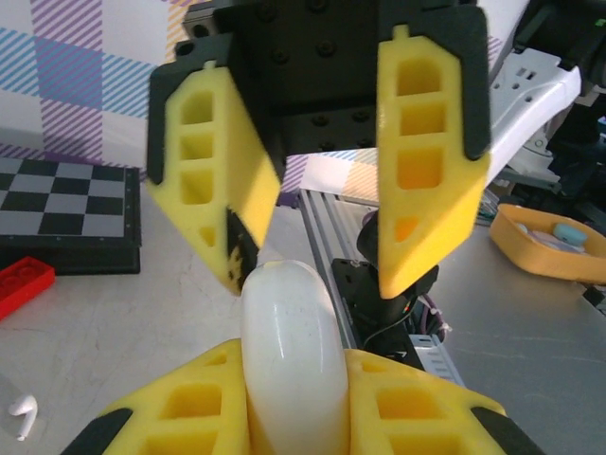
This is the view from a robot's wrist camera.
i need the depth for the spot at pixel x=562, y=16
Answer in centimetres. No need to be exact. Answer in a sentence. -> Looking through the camera, the spot at pixel x=562, y=16 is about 34 cm away.
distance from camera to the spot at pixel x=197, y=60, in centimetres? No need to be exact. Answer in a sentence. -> The depth of the spot at pixel x=197, y=60 is 11 cm.
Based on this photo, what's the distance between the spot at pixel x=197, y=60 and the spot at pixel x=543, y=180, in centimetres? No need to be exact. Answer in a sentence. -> A straight line from the spot at pixel x=197, y=60 to the spot at pixel x=543, y=180 would be 134 cm long.
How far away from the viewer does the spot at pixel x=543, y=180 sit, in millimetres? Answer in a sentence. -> Along the camera's viewing axis, the spot at pixel x=543, y=180 is 1168 mm out.
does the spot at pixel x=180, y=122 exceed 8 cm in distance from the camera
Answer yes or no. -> yes
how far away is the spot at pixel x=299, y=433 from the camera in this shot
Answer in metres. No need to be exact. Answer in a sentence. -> The spot at pixel x=299, y=433 sits 0.06 m from the camera.
